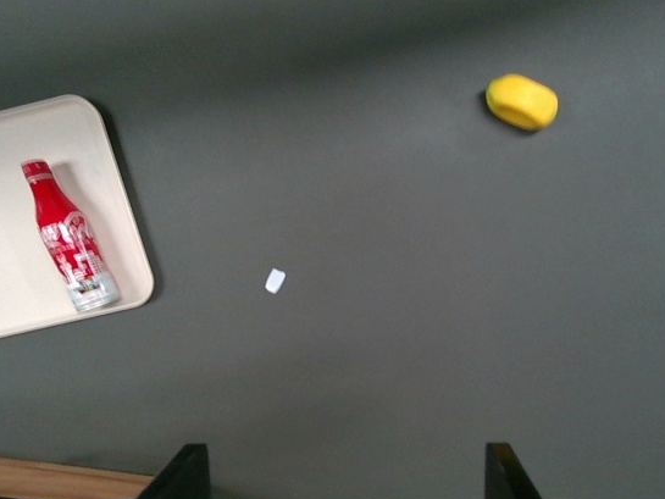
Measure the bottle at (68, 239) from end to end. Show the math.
Actual size ≈ 19.0 cm
Edge pixels: (32, 160), (99, 305)
Apparent size = √((99 - 32)² + (305 - 160)²) = 160 px
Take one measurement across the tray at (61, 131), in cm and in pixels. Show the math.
Actual size ≈ 27.6 cm
Edge pixels: (20, 107), (66, 321)
Apparent size = √((66 - 20)² + (321 - 107)²) = 219 px
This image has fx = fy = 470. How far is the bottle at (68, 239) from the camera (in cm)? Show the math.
Distance = focal length × actual size / apparent size = 470 × 19.0 / 160 = 55.8 cm
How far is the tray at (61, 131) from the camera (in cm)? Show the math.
Distance = focal length × actual size / apparent size = 470 × 27.6 / 219 = 59.2 cm
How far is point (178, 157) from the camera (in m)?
0.593
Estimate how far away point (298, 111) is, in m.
0.582
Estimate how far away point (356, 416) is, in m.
0.659
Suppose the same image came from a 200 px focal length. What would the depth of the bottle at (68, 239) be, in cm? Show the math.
Distance = focal length × actual size / apparent size = 200 × 19.0 / 160 = 23.8 cm
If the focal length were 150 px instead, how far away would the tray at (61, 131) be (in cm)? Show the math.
Distance = focal length × actual size / apparent size = 150 × 27.6 / 219 = 18.9 cm
